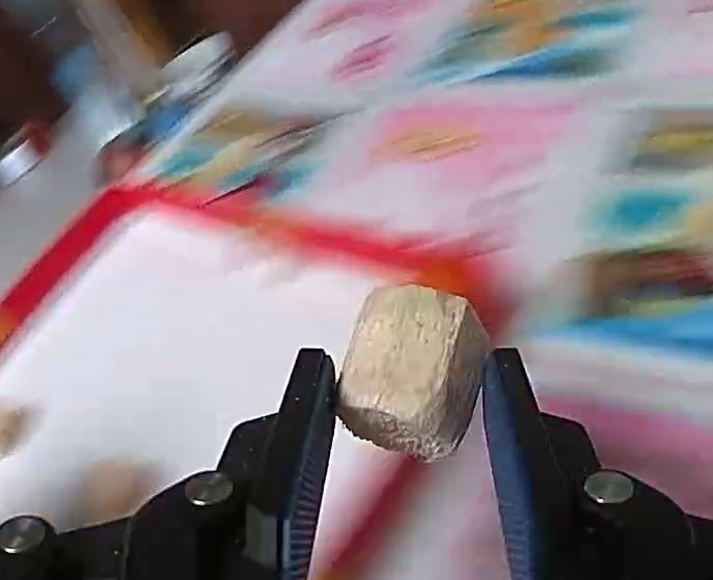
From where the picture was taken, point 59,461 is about 10.4 in away.
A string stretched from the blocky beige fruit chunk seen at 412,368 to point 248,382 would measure 5.8 in.
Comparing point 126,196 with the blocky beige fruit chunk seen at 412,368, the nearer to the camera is the blocky beige fruit chunk seen at 412,368.
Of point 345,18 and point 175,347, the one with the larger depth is point 345,18.
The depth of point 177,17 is 81.0 in.
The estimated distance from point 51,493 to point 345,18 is 15.8 in.
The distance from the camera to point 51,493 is 9.9 in.
